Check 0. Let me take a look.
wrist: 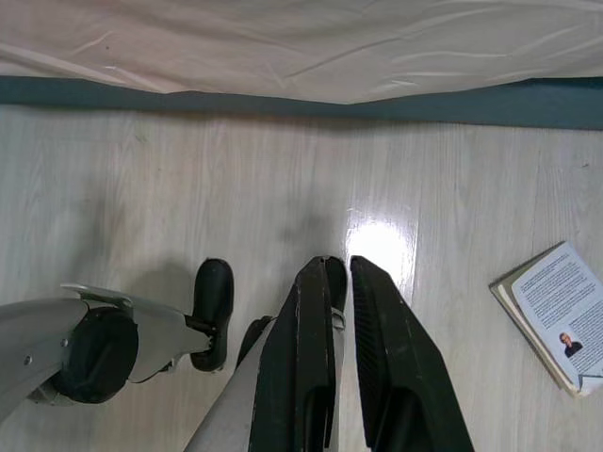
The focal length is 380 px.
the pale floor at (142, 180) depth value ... 0.72m
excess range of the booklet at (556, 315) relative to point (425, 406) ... 0.55m
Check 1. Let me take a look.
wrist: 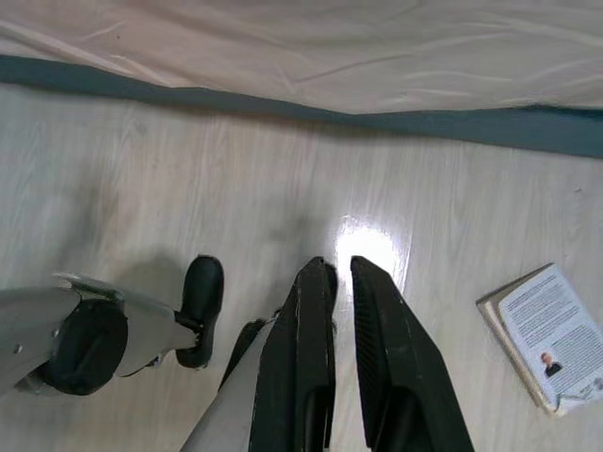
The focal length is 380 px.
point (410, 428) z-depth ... 0.07m
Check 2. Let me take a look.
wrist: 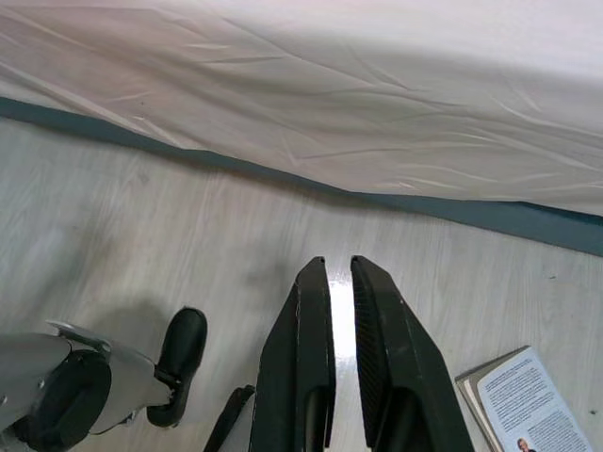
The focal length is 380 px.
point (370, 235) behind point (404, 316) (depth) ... 0.63m
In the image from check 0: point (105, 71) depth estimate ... 0.45m
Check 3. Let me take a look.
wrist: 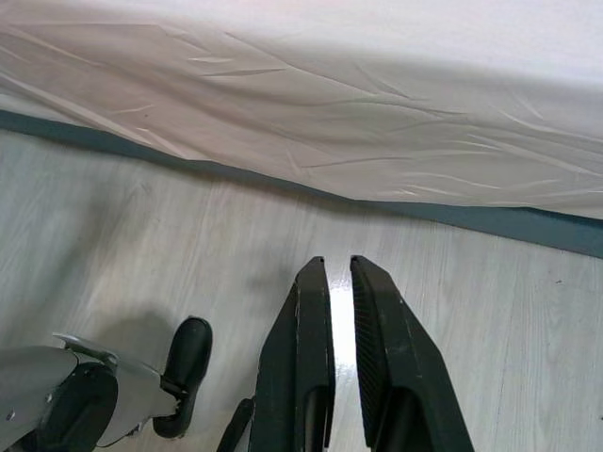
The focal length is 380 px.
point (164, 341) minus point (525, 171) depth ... 0.30m
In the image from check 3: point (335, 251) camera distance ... 0.70m
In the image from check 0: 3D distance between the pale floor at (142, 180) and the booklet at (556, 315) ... 0.74m
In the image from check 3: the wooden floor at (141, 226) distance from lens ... 0.73m
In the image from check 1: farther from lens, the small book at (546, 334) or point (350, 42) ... the small book at (546, 334)
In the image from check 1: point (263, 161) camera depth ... 0.70m
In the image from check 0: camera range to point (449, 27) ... 0.34m
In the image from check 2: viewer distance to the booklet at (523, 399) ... 0.63m
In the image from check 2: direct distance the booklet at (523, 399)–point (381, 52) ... 0.62m
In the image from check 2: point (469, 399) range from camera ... 0.64m
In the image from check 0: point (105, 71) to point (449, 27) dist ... 0.38m
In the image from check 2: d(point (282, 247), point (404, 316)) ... 0.63m
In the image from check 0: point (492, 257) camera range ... 0.65m
